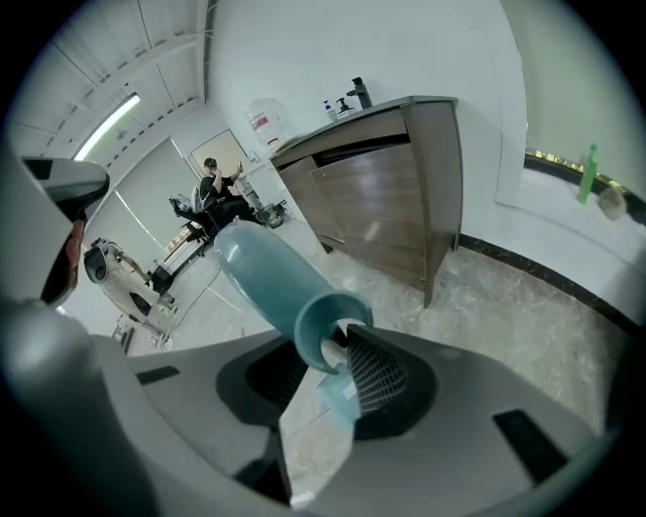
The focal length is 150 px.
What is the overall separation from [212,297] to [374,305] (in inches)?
66.72

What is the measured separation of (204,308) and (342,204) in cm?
179.8

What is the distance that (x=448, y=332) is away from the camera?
507mm

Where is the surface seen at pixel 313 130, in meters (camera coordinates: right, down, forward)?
(-0.095, -0.962, 0.996)

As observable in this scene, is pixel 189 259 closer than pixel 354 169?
No

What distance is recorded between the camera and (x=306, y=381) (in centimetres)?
59.9

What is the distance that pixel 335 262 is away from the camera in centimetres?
110.2

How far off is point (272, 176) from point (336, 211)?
1.786 metres

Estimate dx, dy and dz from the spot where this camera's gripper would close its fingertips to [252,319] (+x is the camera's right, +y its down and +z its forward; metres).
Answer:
(-0.527, 0.426, 0.903)

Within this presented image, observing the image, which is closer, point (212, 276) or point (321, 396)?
point (321, 396)

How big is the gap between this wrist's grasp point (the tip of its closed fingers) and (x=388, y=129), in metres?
0.378

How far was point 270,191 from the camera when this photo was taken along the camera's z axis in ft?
6.502

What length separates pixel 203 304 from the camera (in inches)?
56.58

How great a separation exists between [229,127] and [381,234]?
12.021 feet

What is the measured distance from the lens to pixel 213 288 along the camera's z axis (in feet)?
5.228

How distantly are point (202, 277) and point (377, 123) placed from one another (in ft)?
9.040

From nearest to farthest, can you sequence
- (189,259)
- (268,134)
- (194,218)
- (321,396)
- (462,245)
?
(321,396) → (462,245) → (268,134) → (194,218) → (189,259)

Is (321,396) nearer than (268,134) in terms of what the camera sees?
Yes

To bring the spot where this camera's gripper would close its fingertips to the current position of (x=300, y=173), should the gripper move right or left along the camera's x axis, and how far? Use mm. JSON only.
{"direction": "left", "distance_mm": 112}

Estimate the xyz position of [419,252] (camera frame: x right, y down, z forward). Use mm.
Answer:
(301, -5, 445)

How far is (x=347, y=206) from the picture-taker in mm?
527

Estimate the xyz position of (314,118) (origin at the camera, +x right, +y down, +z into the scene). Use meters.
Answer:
(-0.083, -1.000, 0.904)

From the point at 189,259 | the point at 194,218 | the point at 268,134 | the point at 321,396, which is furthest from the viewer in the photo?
the point at 189,259

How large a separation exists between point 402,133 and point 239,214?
2211 millimetres

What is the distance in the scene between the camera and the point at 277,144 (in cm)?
122.2

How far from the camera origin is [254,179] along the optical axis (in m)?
1.814

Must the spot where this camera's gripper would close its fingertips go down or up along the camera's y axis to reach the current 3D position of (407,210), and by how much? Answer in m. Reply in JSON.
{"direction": "up", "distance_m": 0.171}
